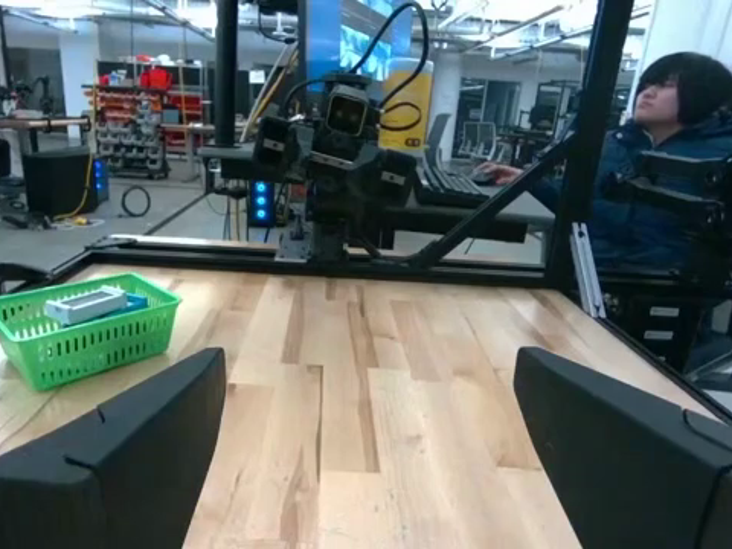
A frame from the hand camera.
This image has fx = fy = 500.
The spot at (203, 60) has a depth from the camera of 4.839 metres.
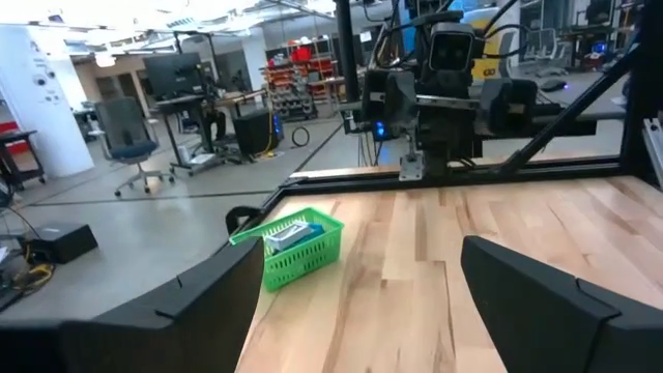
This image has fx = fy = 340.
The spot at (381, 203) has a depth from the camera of 0.701 metres.
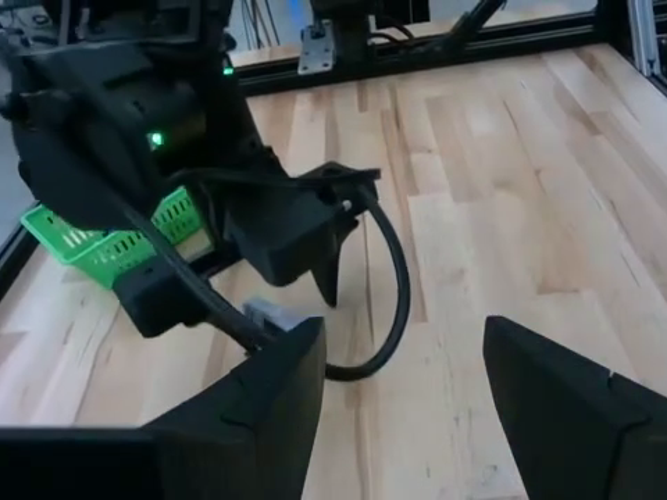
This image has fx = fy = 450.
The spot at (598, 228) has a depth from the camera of 0.374 metres.
